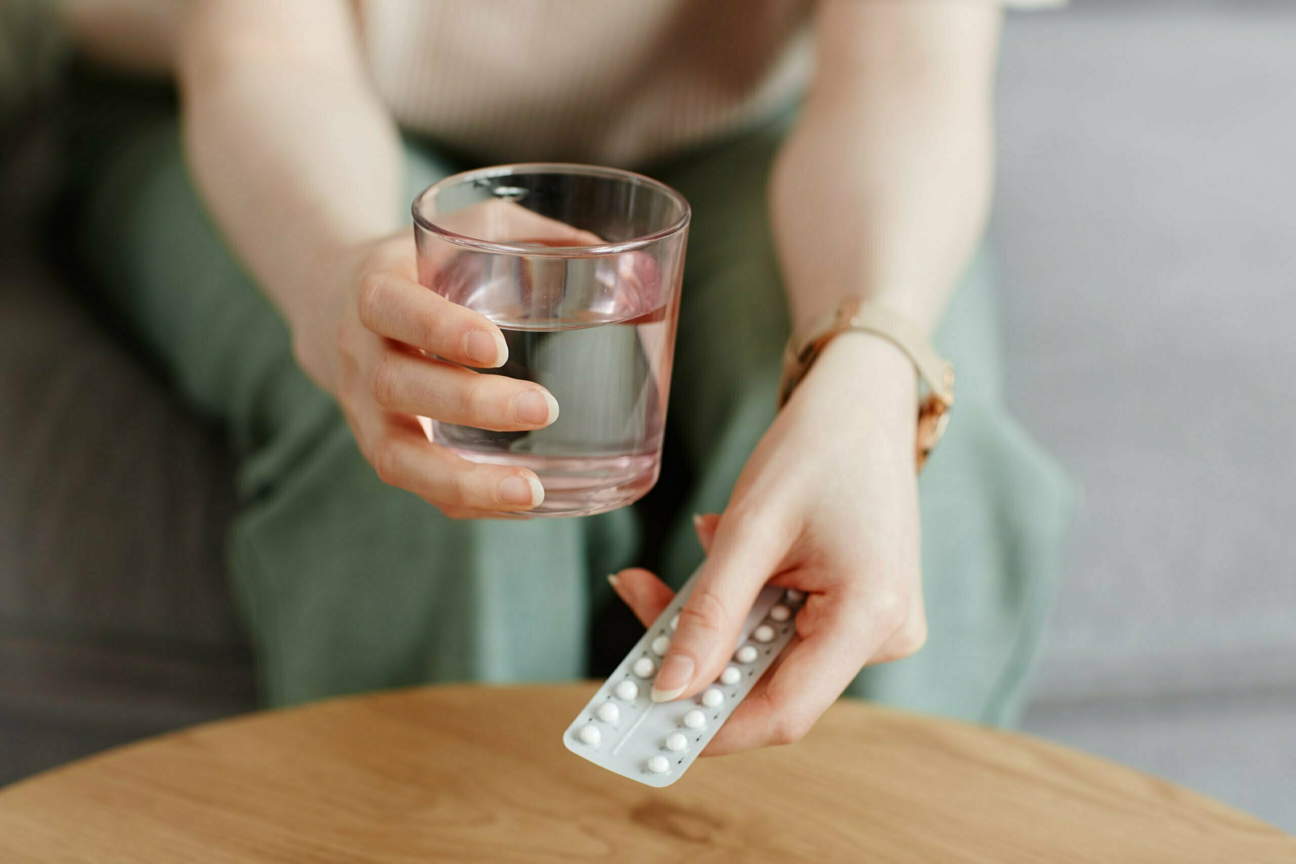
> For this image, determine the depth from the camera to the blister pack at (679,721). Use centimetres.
Around 49.1 cm
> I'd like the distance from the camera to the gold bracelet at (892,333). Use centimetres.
Around 57.3 cm
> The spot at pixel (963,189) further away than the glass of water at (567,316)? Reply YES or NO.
YES
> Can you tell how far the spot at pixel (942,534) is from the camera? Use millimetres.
Around 668 mm
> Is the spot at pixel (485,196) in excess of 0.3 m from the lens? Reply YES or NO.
YES
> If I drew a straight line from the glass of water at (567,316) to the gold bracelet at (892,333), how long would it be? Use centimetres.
Around 14.8 cm
